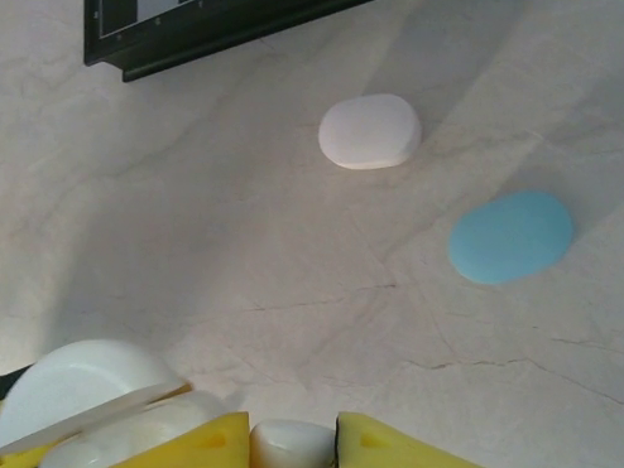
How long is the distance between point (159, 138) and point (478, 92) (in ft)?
0.804

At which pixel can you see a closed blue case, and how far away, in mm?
(512, 236), 252 mm

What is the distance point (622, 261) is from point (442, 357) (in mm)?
103

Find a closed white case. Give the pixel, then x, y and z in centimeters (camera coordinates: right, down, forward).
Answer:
[366, 131], at (3.1, -5.9, 29.2)

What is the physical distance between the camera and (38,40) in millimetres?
489

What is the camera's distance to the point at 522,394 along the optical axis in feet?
0.877

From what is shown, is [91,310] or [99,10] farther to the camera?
[91,310]

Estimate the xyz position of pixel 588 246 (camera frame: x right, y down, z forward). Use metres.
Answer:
(0.141, 0.007, 0.260)

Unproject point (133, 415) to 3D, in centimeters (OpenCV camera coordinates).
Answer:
(-4.2, 4.2, 11.2)

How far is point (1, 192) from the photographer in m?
0.499

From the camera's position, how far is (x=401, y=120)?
0.284 m

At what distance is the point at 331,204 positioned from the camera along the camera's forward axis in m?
0.327

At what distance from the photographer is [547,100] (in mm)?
275

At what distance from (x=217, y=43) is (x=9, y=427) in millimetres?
328

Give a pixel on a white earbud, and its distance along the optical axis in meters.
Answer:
(288, 452), 0.084 meters

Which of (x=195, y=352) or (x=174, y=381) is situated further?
(x=195, y=352)

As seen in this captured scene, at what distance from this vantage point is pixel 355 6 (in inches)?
13.03

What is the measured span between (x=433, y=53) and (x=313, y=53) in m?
0.082

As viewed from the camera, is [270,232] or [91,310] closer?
[270,232]

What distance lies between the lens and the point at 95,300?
0.423 m
